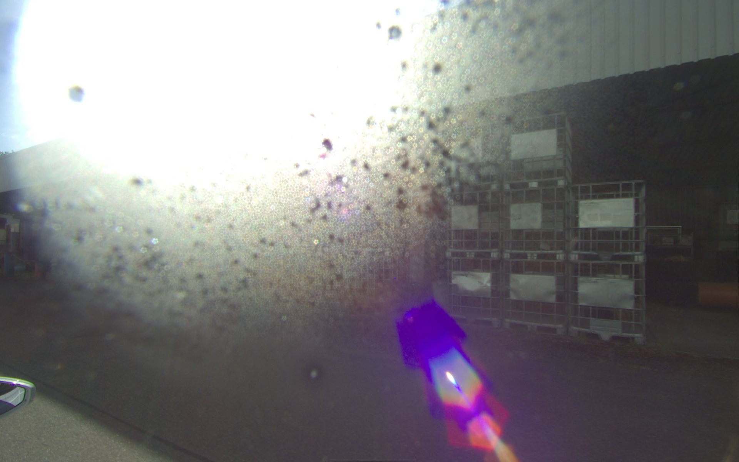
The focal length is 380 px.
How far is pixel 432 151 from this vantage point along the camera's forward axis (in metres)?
7.52

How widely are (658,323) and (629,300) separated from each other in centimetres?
252

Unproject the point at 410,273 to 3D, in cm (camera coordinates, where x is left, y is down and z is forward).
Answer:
(-77, 66, 720)

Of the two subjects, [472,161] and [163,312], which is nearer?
[472,161]

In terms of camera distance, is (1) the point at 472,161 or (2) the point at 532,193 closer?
(1) the point at 472,161

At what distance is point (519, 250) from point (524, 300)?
184cm

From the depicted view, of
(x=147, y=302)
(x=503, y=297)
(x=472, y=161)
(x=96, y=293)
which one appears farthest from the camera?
(x=96, y=293)

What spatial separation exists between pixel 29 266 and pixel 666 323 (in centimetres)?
2539

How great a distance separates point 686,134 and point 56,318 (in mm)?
17033

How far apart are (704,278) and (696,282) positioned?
0.19 m

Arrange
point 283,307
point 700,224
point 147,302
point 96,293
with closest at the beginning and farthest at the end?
point 283,307
point 147,302
point 96,293
point 700,224

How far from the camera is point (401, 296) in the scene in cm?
625

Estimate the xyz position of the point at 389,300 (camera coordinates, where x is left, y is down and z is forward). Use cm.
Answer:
(-33, 100, 628)

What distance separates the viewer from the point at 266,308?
28.5ft

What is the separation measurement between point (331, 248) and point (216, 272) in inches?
134

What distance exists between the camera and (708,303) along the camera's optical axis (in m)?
8.23

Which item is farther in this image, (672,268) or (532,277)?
(672,268)

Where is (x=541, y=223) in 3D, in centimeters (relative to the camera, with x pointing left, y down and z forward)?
(-279, -22, 615)

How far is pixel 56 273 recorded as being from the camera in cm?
1737

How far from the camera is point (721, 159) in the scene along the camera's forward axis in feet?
44.0

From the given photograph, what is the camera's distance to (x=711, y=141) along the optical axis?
38.2ft

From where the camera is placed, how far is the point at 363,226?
29.1 feet

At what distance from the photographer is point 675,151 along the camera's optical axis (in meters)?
12.9
